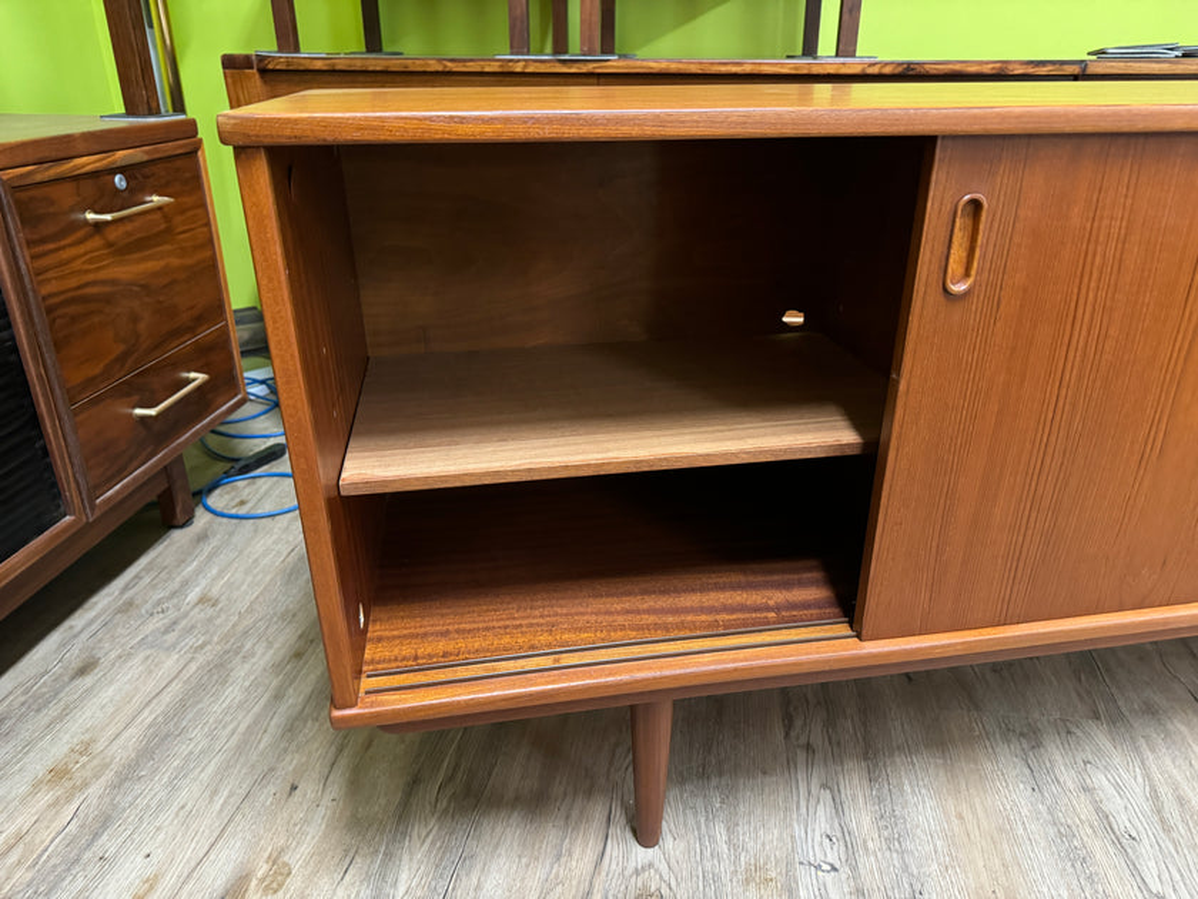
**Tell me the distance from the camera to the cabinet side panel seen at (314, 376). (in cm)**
About 88.4 cm

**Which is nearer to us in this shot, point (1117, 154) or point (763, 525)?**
Point (1117, 154)

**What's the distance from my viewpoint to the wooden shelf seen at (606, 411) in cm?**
About 104.4 cm

